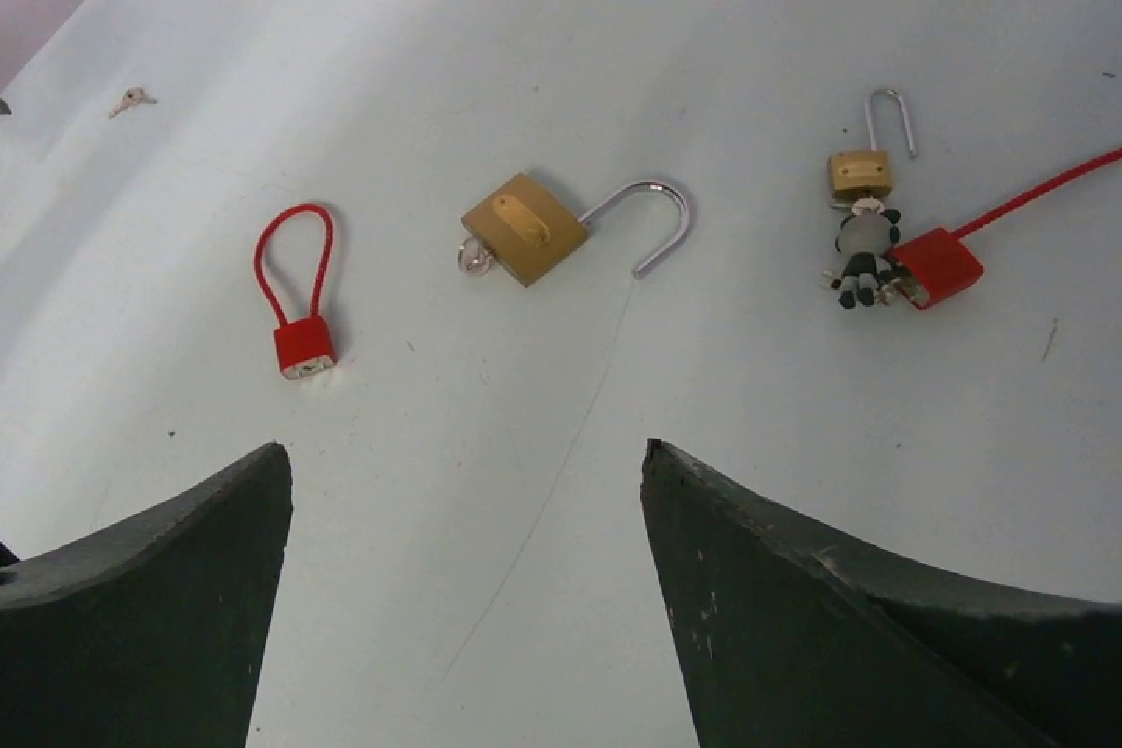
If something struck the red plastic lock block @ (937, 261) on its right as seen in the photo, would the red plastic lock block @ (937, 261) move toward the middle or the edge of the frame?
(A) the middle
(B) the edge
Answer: A
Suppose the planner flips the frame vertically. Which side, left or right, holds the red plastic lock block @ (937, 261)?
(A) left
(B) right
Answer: B
